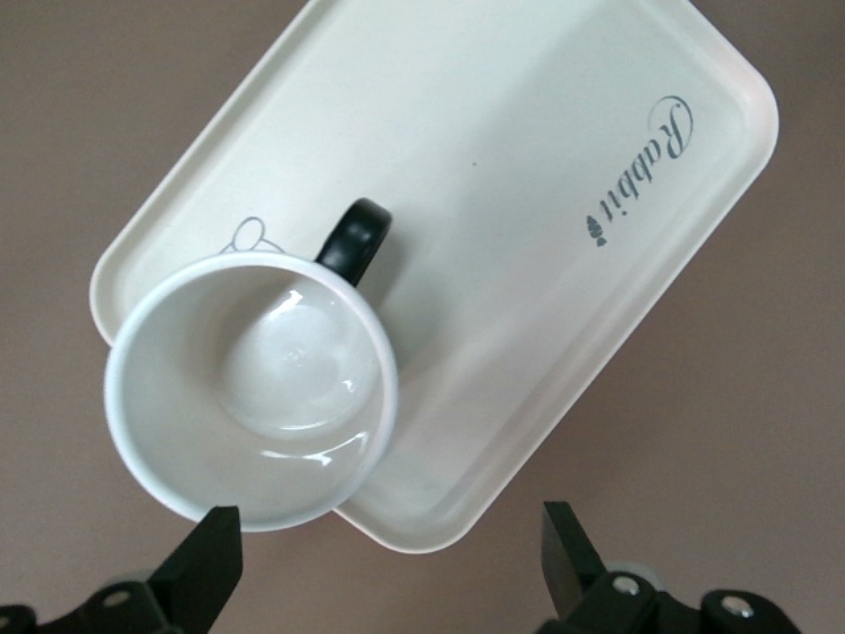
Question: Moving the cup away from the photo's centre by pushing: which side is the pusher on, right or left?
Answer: Right.

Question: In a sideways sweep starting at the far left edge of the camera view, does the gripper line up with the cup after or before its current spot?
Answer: Before.

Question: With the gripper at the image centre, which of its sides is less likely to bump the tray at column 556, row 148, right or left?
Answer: Left.

